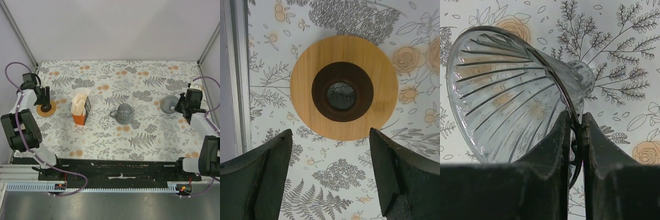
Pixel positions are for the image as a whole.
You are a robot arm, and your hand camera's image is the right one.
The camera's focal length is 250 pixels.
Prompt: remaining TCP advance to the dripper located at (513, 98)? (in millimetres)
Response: 47 millimetres

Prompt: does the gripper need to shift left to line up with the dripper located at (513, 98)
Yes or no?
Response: yes

